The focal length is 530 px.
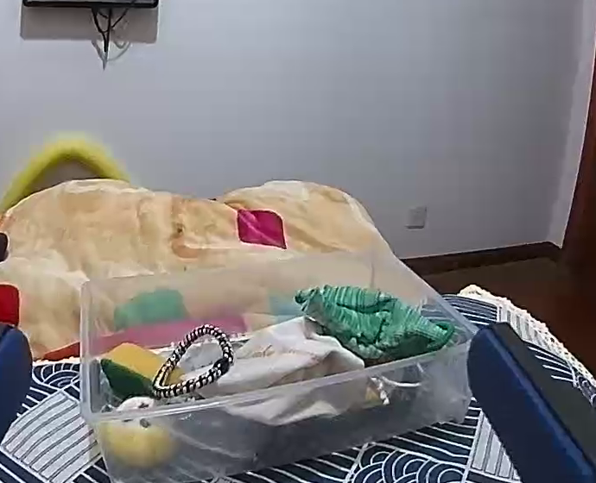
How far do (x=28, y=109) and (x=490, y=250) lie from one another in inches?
77.72

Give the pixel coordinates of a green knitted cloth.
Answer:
[372, 316]

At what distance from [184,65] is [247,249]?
0.920 m

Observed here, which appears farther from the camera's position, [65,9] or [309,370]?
[65,9]

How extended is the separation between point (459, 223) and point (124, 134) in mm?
1404

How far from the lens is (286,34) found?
5.313 ft

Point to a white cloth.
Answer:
(294, 367)

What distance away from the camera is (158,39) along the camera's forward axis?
1.480 metres

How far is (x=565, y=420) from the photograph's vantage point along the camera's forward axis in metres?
0.084

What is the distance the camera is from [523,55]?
78.98 inches

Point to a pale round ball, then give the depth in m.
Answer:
(136, 436), 0.278 m

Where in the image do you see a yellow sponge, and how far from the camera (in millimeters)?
(126,363), 361 millimeters

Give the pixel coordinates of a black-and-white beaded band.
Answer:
(195,354)

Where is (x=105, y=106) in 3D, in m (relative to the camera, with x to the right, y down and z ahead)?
(-0.582, -0.405, 1.501)

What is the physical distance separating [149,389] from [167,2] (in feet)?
4.604

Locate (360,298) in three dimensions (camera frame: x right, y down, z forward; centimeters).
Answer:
(4.4, 4.0, 36.9)

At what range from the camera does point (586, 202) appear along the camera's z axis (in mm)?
2234

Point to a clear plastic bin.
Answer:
(277, 423)

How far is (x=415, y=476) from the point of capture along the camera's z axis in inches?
12.64

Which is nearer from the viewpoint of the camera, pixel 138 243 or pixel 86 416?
pixel 86 416

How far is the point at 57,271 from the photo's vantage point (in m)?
0.727

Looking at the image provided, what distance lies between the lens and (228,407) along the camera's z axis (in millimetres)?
287

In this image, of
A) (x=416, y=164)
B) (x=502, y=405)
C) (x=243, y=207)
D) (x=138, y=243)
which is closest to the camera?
(x=502, y=405)
